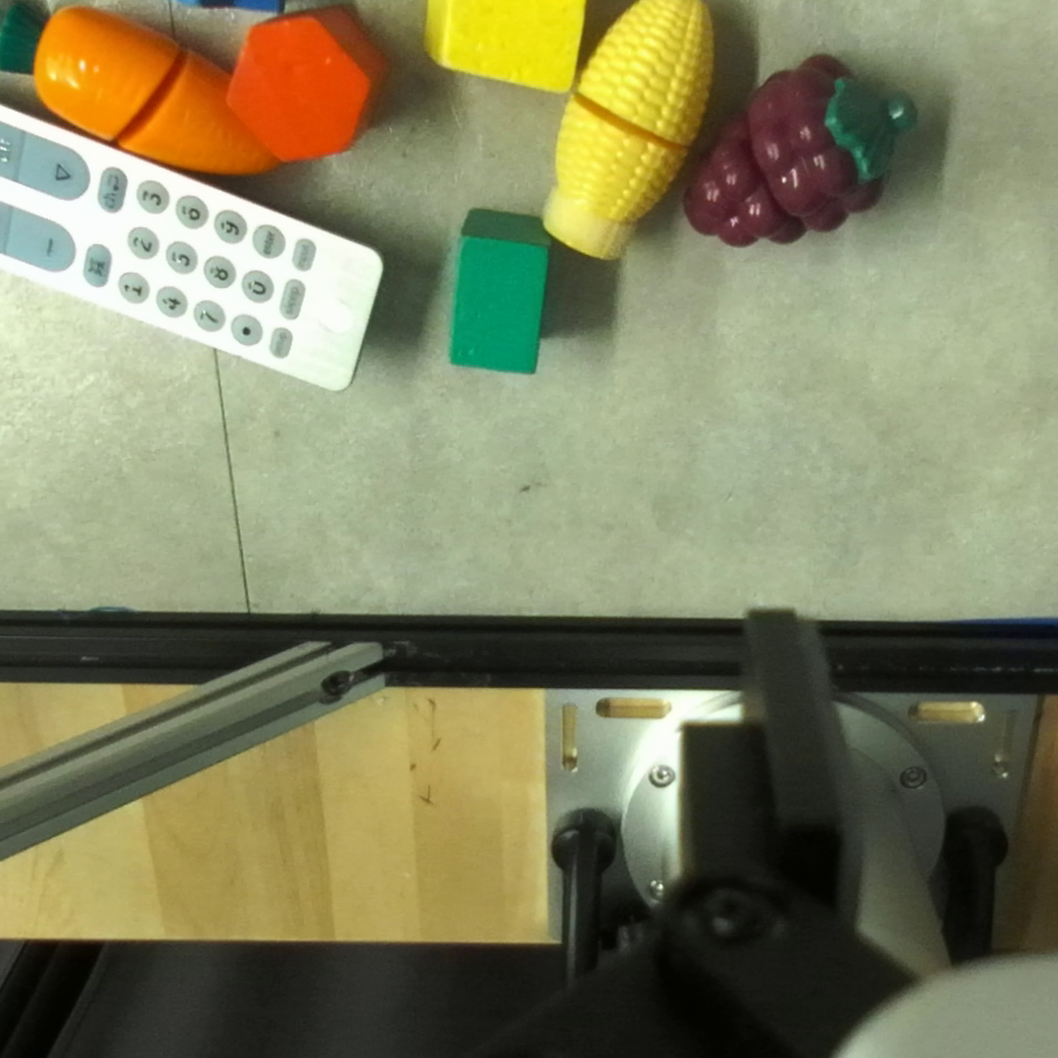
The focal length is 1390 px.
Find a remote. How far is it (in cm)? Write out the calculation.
Location: (49, 205)
Opposite edges: (94, 301), (148, 162)
Size in pixels = √((148 − 94)² + (301 − 162)²) = 149 px
True size ≈ 4.6 cm
Distance = focal length × true size / size in pixels = 1390 × 4.6 / 149 = 42.9 cm
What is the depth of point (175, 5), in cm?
40.6
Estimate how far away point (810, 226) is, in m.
0.41
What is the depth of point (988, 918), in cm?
54.9
